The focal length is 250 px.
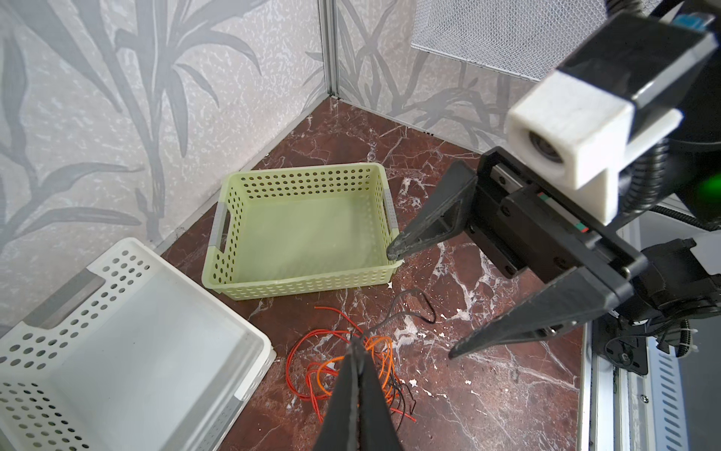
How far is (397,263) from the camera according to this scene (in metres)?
0.379

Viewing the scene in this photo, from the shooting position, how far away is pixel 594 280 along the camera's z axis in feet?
0.396

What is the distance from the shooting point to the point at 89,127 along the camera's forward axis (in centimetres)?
34.9

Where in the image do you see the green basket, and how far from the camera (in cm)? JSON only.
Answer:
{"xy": [312, 279], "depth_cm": 36.7}

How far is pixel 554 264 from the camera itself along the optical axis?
0.469 feet

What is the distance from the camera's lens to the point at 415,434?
1.120 ft

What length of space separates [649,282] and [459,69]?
517 mm

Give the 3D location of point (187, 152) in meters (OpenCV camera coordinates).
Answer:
(-0.329, -0.128, 0.483)

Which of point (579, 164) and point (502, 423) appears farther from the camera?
point (502, 423)

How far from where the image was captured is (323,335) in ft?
1.322

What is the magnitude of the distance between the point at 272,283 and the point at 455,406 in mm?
307

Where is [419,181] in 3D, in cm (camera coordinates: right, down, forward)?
(13.9, -9.3, 58.1)

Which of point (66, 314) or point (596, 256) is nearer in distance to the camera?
point (596, 256)

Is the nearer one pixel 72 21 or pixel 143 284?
pixel 72 21

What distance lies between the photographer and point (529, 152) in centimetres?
10.5

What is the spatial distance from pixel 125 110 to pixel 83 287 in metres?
0.249

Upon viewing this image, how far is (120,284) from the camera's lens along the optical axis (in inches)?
15.89

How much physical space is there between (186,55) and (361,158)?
0.370 meters
